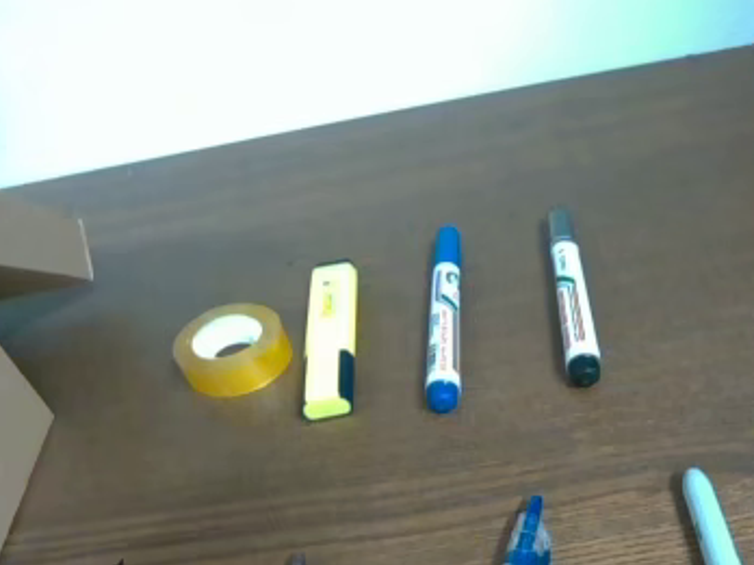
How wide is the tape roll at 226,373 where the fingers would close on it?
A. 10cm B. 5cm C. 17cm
B

